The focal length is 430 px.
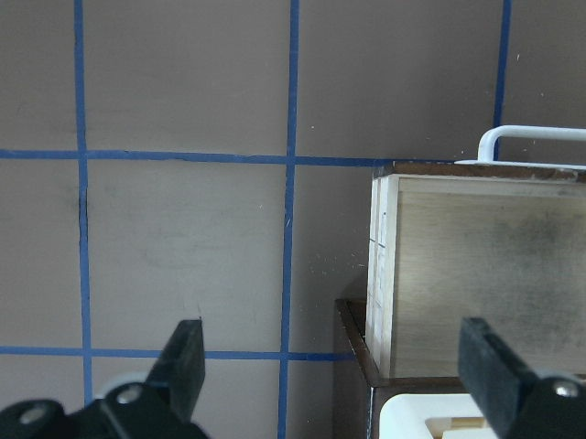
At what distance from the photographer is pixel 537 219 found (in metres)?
0.387

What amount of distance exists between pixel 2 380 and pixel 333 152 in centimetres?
48.2

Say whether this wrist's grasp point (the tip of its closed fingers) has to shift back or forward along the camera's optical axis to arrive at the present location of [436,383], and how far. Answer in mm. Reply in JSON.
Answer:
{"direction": "forward", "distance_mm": 151}

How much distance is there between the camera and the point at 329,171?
49.8 cm

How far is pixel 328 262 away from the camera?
0.509 metres

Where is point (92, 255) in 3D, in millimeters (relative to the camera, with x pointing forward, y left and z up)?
(499, 243, -43)

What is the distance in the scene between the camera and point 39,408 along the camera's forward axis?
0.306 feet

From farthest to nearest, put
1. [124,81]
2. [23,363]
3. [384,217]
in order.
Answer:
1. [23,363]
2. [124,81]
3. [384,217]

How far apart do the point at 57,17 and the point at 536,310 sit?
577 mm

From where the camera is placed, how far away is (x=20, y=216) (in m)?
0.491

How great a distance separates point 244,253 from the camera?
1.656 feet

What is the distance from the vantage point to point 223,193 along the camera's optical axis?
0.496 m

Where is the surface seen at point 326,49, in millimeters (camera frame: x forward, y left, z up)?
(482, -30, 191)

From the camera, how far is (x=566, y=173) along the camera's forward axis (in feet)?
1.042

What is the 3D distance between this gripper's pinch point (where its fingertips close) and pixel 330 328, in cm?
37.2

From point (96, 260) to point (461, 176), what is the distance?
0.410 metres

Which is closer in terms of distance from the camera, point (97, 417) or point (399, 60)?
point (97, 417)

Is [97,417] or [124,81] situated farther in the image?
[124,81]

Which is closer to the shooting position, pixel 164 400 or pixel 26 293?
pixel 164 400

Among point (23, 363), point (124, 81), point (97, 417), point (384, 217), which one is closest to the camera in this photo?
point (97, 417)

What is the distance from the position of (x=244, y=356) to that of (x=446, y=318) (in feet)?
0.823

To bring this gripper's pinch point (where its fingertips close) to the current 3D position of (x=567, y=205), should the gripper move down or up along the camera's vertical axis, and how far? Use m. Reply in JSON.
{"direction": "up", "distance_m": 0.051}

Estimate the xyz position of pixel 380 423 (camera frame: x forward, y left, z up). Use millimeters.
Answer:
(303, -57, -146)

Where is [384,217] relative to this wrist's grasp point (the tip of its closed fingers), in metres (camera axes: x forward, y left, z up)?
(0.178, -0.055, 0.040)

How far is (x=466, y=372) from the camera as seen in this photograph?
0.445 feet

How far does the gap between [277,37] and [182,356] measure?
1.420ft

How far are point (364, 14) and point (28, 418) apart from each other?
1.618ft
